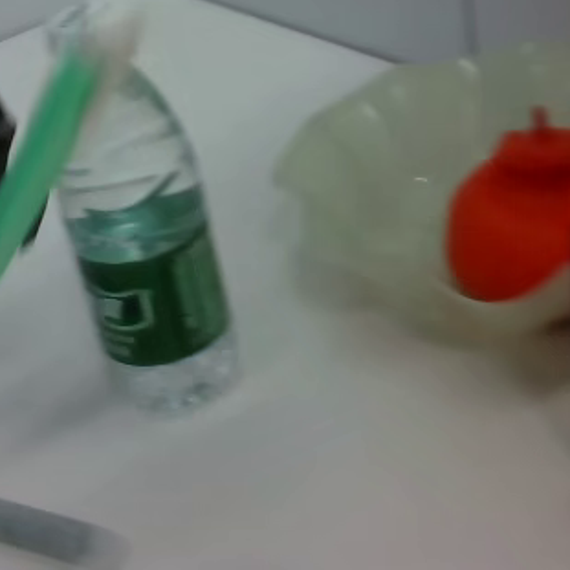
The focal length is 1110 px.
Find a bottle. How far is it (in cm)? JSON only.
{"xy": [131, 189], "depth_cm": 43.4}
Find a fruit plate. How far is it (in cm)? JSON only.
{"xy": [376, 165], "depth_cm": 57.3}
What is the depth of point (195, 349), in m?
0.466
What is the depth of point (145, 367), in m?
0.468
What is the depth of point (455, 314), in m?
0.452
